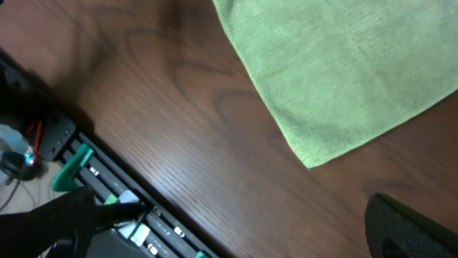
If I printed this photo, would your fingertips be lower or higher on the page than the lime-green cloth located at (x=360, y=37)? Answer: Lower.
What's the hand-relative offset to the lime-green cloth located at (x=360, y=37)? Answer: Right: 182 mm / up: 3 mm / forward: 324 mm.
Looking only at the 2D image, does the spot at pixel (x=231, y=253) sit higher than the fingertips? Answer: No.
